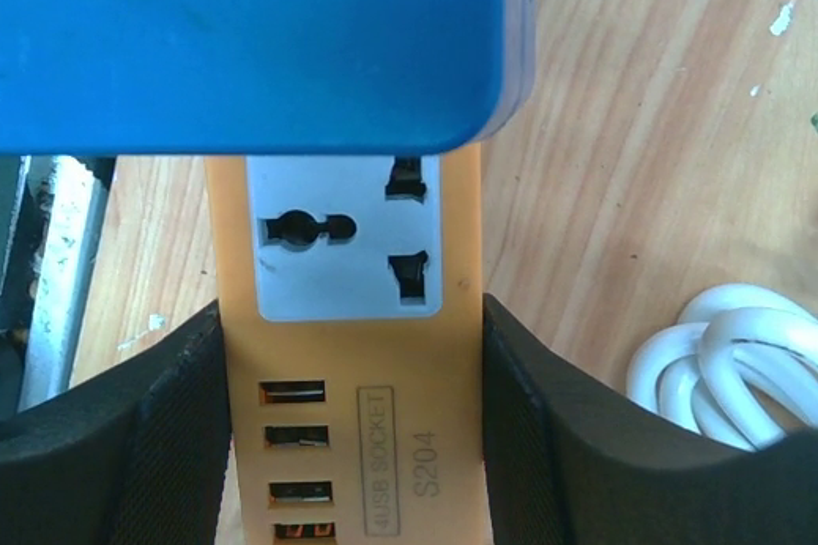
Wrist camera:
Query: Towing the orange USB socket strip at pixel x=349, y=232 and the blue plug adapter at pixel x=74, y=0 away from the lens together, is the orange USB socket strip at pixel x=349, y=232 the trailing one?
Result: no
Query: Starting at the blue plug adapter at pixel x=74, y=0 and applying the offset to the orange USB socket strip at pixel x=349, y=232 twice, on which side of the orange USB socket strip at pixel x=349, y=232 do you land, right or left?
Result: right
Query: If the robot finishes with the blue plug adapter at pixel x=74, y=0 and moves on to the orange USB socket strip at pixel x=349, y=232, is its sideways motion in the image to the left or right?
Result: right
